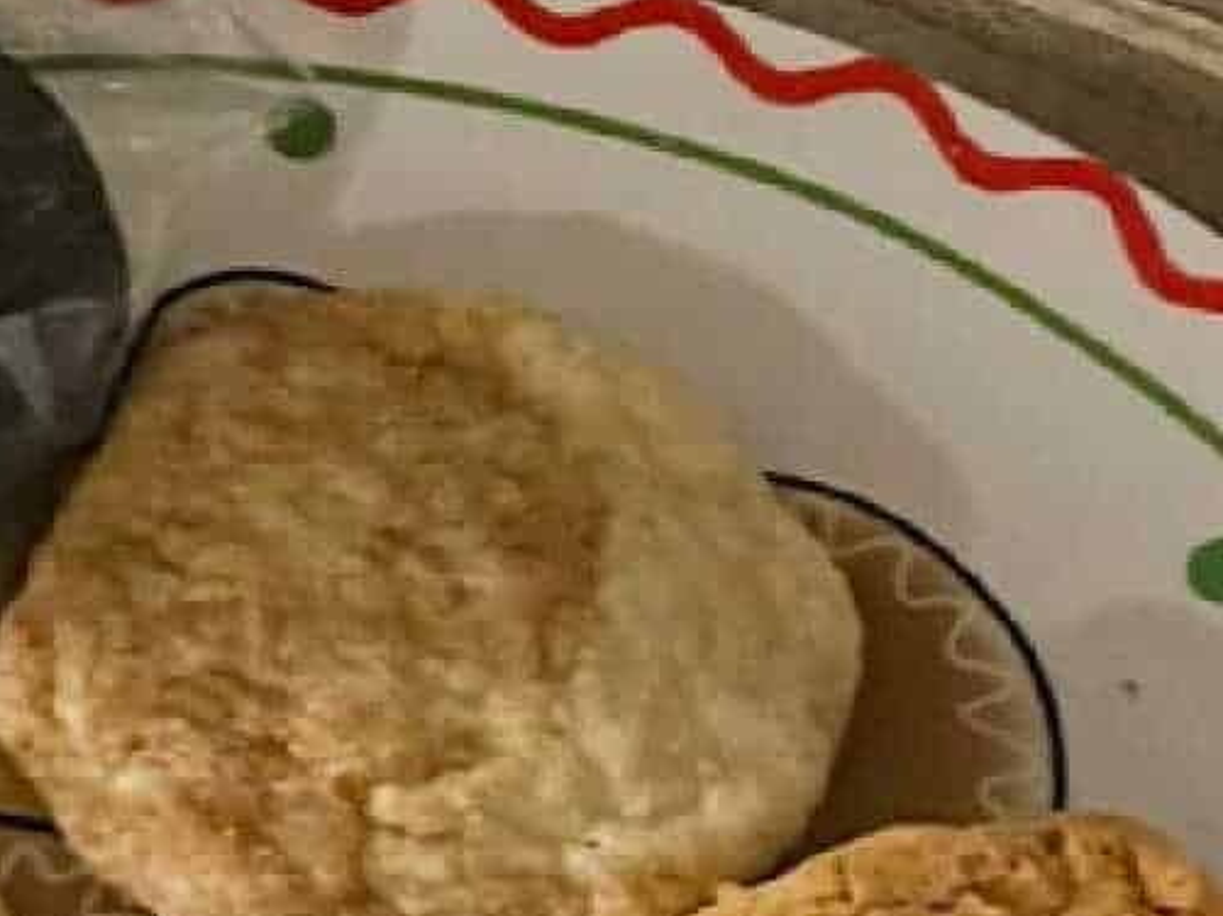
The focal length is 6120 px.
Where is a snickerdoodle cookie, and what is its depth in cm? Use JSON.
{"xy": [423, 653], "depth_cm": 58.4}
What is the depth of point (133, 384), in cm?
60.9
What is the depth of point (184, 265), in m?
0.63
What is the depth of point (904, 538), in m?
0.60
